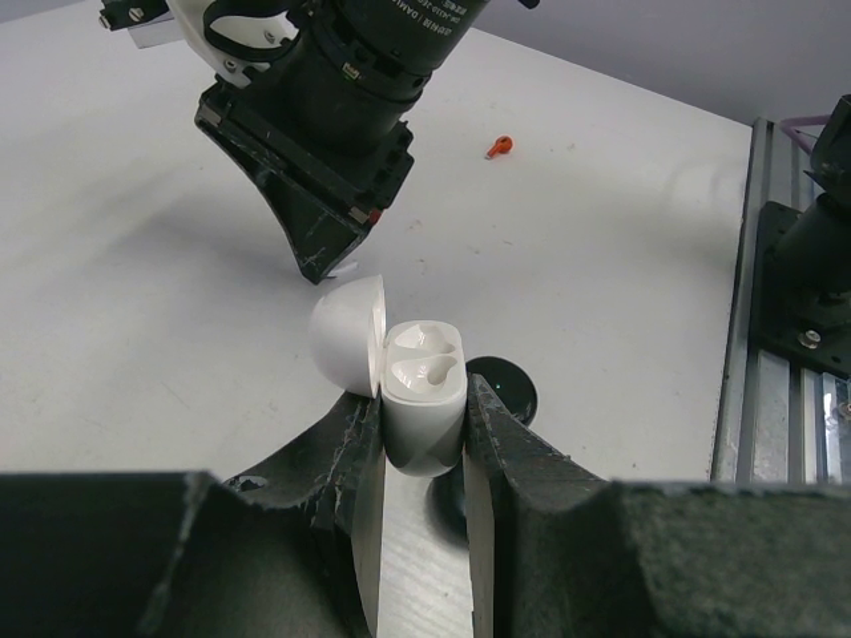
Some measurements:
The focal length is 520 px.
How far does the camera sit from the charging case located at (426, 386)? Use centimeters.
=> Approximately 12.1 centimeters.
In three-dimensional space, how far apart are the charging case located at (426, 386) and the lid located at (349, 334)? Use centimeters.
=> I get 2.1 centimeters.
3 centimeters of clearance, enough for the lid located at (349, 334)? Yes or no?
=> yes
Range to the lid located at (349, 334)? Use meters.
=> Approximately 0.117 meters.
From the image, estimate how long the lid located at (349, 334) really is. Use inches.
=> Roughly 1.0 inches.
